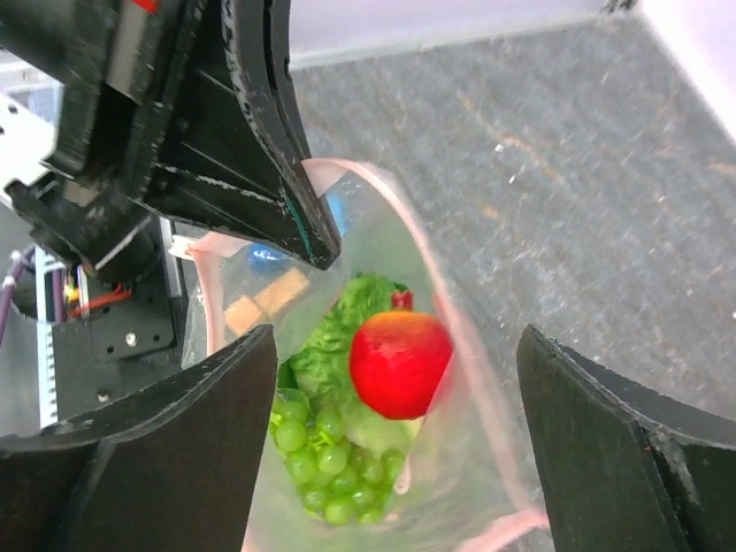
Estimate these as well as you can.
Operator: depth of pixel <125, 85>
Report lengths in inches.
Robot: Pixel <125, 85> sits about 6.0 in away.
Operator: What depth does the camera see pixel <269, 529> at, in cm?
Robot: Maybe 40.9 cm.
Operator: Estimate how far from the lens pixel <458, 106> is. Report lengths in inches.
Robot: Its depth is about 24.4 in.
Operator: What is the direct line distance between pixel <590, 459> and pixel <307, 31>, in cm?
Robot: Just about 69.3 cm.
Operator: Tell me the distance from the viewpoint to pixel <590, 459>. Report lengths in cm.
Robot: That's 8.9 cm.
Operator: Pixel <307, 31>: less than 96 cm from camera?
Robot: yes
